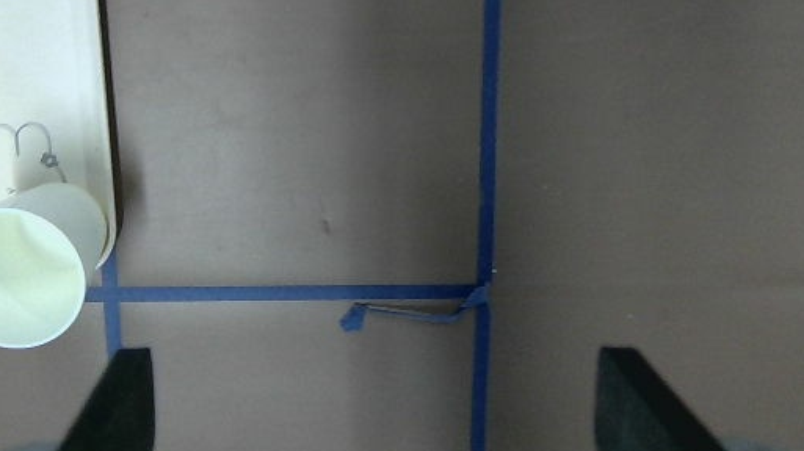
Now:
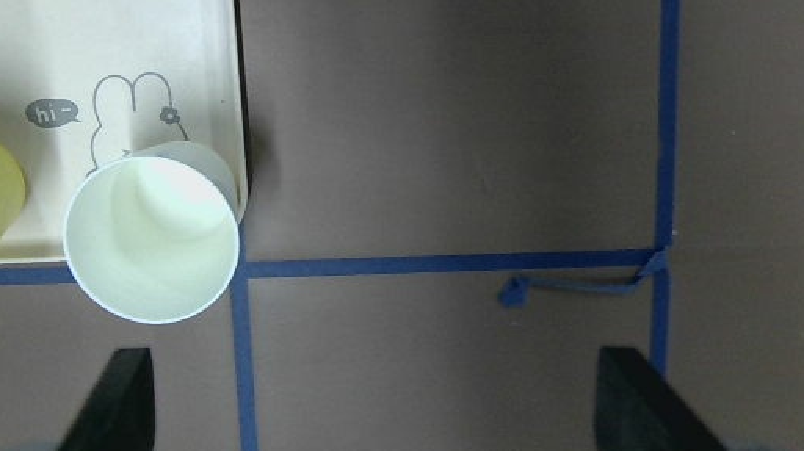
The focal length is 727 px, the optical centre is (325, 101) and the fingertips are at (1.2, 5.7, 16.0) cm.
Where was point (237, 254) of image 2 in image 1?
[86, 289]
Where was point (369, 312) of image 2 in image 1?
[226, 333]
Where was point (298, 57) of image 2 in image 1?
[163, 112]
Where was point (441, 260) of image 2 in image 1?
[290, 290]
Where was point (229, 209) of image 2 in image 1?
[77, 251]
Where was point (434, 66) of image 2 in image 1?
[283, 124]
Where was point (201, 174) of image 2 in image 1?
[51, 223]
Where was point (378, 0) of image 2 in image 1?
[233, 67]
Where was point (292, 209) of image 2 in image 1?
[158, 242]
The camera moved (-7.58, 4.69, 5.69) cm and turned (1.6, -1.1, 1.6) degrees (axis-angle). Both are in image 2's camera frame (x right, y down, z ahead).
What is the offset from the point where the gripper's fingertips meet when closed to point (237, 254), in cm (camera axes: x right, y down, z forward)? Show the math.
In image 1: (86, 289)
Lens distortion: small
Corrected for the turn = (86, 289) rotated by (-1.6, 1.1, -1.6) degrees = (105, 316)
Parallax in x = 105 − 237 = -132 px
Pixels from centre = 105 − 325 = -220 px
Depth = (focal length × move right − pixels from centre × move ahead) / parallax = (727 × (-7.58) − (-220) × 5.69) / (-132) = (-5510.66 − (-1251.8)) / (-132) = -4258.86 / (-132) = 32.3 cm
Right of the camera = (x − centre x) × depth / focal length = (237 − 325) × 32.3 / 727 = -3.9 cm
Down from the camera = (y − centre y) × depth / focal length = (254 − 101) × 32.3 / 727 = 6.8 cm
From the fingertips = (right, down, depth) − fingertips = (-3.9, 6.8, 32.3) − (1.2, 5.7, 16.0) = (-5.1, 1.1, 16.3) cm
Would the fingertips close on that exact spot? no
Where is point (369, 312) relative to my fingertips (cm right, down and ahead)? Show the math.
In image 1: (226, 333)
Lens distortion: small
Corrected for the turn = (226, 333) rotated by (-1.6, 1.1, -1.6) degrees = (246, 358)
Parallax in x = 246 − 369 = -123 px
Pixels from centre = 246 − 325 = -79 px
Depth = (focal length × move right − pixels from centre × move ahead) / parallax = (727 × (-7.58) − (-79) × 5.69) / (-123) = (-5510.66 − (-449.51)) / (-123) = -5061.15 / (-123) = 41.1 cm
Right of the camera = (x − centre x) × depth / focal length = (369 − 325) × 41.1 / 727 = 2.5 cm
Down from the camera = (y − centre y) × depth / focal length = (312 − 101) × 41.1 / 727 = 11.9 cm
From the fingertips = (right, down, depth) − fingertips = (2.5, 11.9, 41.1) − (1.2, 5.7, 16.0) = (1.3, 6.2, 25.1) cm
Would the fingertips close on that exact spot? no
